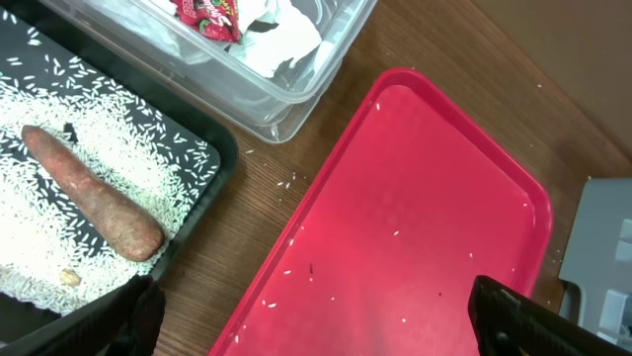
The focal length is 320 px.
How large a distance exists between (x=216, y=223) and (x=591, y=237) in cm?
47.3

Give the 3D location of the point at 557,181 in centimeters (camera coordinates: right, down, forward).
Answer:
(33.7, 0.3, 44.4)

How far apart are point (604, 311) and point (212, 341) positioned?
1.413ft

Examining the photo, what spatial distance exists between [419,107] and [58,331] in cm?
36.2

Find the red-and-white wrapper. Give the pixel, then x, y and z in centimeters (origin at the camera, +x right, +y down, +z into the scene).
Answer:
(208, 15), at (-8.7, -13.3, 25.8)

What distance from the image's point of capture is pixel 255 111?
292mm

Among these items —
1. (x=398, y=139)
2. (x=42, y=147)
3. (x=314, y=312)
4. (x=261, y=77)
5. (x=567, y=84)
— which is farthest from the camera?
(x=567, y=84)

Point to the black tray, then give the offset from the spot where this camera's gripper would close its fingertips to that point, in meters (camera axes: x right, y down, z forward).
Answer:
[202, 183], offset (-0.096, -0.030, 0.179)

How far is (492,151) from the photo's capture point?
38.8 cm

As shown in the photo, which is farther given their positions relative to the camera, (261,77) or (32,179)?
(32,179)

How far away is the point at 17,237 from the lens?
0.22m

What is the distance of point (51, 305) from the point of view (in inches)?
8.91

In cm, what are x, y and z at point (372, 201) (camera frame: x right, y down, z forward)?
(5.8, 2.3, 33.1)

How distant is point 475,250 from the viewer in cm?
37.2

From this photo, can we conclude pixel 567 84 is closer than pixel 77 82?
No

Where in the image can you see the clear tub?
[287,103]

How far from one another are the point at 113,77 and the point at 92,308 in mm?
243

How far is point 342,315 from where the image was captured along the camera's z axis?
0.31 m

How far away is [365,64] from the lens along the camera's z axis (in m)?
0.35

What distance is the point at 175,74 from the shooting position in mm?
272
